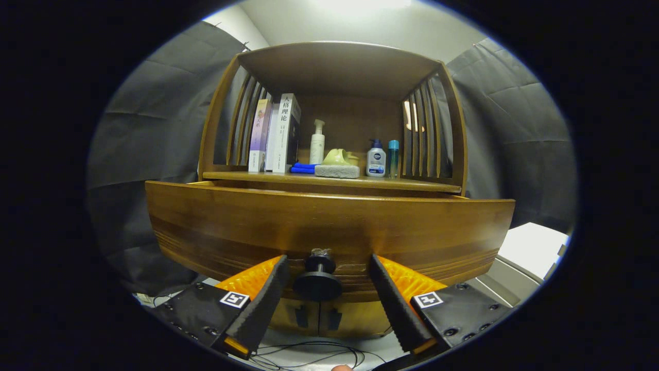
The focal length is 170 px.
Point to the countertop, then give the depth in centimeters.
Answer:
[401, 184], 27.0 centimeters

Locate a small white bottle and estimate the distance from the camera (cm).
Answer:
(377, 159), 52.0 cm

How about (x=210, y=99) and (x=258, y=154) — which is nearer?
(x=258, y=154)

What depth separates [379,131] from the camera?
0.596 meters

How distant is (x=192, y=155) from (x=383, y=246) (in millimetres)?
958

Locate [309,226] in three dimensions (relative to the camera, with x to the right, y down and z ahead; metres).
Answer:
(-0.021, 0.034, 0.145)

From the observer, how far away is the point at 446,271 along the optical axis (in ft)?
0.523

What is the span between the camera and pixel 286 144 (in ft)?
1.369

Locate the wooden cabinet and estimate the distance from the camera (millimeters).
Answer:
[334,154], 285 millimeters

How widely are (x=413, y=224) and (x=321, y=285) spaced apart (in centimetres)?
10.5

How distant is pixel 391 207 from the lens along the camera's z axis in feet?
0.468

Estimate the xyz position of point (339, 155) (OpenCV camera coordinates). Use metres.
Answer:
(0.010, -0.072, 0.282)

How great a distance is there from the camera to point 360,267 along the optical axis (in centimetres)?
15.4

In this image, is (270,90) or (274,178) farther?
(270,90)

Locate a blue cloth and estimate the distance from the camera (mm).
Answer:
(302, 166), 446 mm

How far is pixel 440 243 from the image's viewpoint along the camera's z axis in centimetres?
15.2

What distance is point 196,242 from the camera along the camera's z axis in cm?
15.0

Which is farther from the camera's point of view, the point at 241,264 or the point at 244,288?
the point at 241,264

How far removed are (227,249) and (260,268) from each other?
7.0 cm

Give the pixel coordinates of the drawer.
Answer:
(330, 232)

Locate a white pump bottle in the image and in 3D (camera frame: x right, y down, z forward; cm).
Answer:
[317, 143], at (-4.8, -17.3, 49.9)

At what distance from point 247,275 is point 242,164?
42.1 cm

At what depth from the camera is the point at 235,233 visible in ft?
0.481
